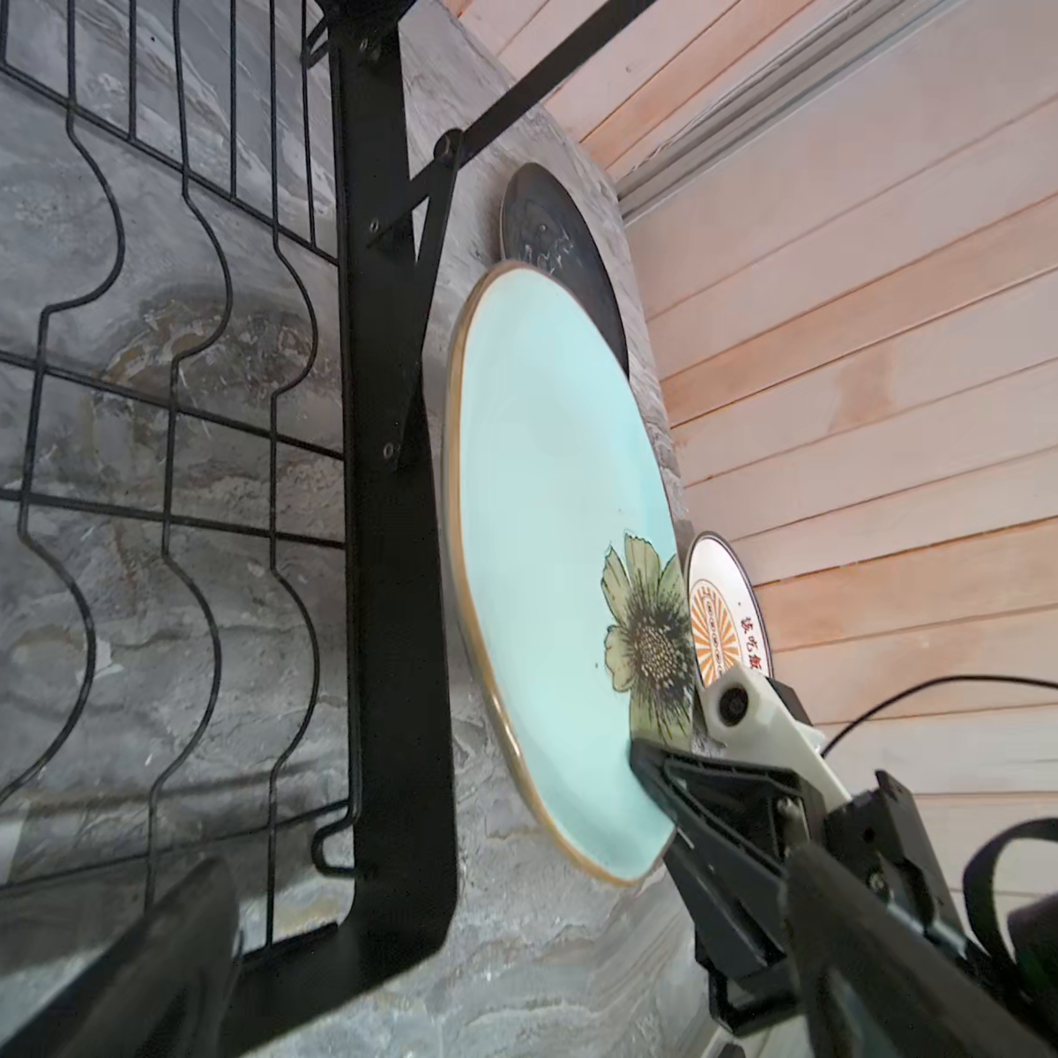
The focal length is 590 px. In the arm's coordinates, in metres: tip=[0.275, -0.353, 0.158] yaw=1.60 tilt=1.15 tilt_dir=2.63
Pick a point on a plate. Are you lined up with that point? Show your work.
Plate: pixel (551, 549)
Spot straight below the gripper: (143, 872)
Error right in the image ≈ 0.072 m
Error up in the image ≈ 0.092 m
Image right, in the arm's axes = (cos(yaw), sin(yaw)) = (cos(1.60), sin(1.60)) = (-0.029, 1.000)
Image up, in the arm's axes = (-sin(yaw), cos(yaw)) = (-1.000, -0.029)
Move = error right × image right + error up × image up = 0.072 × (-0.029, 1.000) + 0.092 × (-1.000, -0.029) = (-0.094, 0.069) m
Goal = tip + move = (0.275, -0.353) + (-0.094, 0.069) = (0.181, -0.284) m
Length of the move = √((-0.094)² + 0.069²) = 0.117 m
Lined up (within 0.02 m)? 0.117 ≥ 0.02, so no
